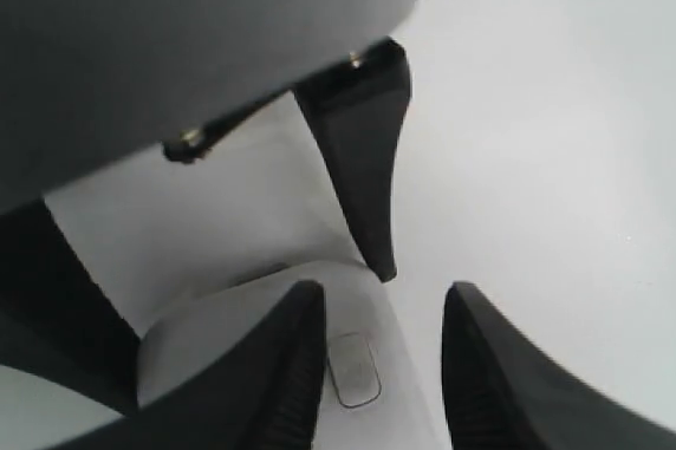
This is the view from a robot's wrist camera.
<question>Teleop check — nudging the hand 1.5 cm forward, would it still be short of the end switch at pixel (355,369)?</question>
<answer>yes</answer>
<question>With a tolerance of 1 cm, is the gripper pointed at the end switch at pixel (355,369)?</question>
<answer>no</answer>
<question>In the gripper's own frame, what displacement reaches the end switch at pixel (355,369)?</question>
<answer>0.7 cm left, 2.6 cm down, 2.9 cm forward</answer>
